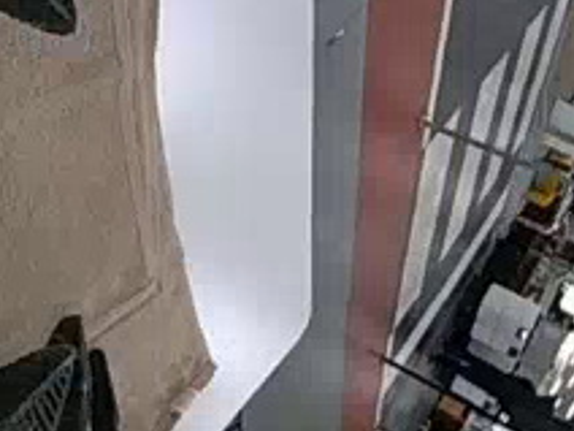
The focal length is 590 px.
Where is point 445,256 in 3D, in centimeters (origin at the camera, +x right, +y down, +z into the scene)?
(162.5, 41.3, 596.6)

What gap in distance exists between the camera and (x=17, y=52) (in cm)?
31.2

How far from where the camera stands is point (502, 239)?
8822mm

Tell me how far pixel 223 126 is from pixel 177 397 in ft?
0.890

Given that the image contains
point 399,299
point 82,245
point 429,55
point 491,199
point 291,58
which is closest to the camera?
point 82,245

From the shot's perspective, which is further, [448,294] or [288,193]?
[448,294]

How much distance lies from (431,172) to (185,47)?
405.3cm

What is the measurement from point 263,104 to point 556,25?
630.8 centimetres

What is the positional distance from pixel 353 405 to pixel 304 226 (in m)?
5.050

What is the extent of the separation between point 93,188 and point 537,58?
607.4 cm

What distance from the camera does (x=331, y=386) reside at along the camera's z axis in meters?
4.470

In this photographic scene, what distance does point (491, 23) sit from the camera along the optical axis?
3.970m

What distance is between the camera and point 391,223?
3983mm

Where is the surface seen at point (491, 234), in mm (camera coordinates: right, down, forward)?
(2835, 260, 8023)

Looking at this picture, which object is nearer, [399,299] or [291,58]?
[291,58]

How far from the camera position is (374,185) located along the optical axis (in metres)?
3.361

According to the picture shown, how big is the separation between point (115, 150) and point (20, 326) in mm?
132

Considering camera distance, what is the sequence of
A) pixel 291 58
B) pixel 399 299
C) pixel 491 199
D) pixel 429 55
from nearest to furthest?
pixel 291 58 → pixel 429 55 → pixel 399 299 → pixel 491 199

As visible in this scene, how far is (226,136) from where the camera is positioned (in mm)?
515

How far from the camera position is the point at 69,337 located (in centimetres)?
39.8

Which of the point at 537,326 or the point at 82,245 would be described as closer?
the point at 82,245

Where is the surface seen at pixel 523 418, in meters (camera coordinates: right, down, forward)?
(1.937, 1.658, 4.762)

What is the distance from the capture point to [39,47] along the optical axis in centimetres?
32.1
